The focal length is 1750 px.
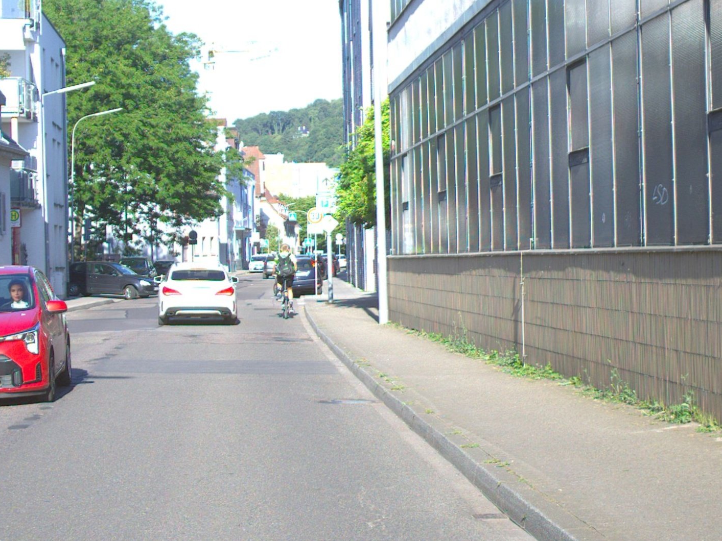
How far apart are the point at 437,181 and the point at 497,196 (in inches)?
237

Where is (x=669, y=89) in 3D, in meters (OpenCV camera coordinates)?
(2.61, -1.52, 14.87)

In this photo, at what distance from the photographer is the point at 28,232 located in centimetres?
5420

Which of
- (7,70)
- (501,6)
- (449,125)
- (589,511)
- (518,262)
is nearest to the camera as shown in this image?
(589,511)

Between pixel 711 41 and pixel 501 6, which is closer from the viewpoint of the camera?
pixel 711 41

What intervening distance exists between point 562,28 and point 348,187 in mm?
30793

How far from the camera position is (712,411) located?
13.2m

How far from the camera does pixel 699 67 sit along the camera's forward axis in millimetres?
13594

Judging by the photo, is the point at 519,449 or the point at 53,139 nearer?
the point at 519,449

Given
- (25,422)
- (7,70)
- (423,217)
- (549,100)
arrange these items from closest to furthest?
(25,422) < (549,100) < (423,217) < (7,70)

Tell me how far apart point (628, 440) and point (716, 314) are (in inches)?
44.6

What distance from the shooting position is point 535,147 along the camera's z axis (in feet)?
69.3

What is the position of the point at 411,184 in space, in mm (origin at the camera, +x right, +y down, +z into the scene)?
(982, -1659, 33999)

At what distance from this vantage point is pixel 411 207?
34.0m

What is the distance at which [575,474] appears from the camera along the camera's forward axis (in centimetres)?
1126

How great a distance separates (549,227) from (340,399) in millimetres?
3099

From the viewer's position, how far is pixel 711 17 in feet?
43.4

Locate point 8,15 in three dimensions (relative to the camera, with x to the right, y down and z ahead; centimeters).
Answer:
(-1198, -862, 5932)

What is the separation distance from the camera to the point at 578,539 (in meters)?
8.73

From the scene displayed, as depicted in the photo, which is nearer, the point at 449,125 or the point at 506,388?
the point at 506,388

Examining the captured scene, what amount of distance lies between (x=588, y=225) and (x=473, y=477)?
6.27 m

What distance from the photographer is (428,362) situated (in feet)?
78.4

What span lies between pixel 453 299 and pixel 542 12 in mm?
7952
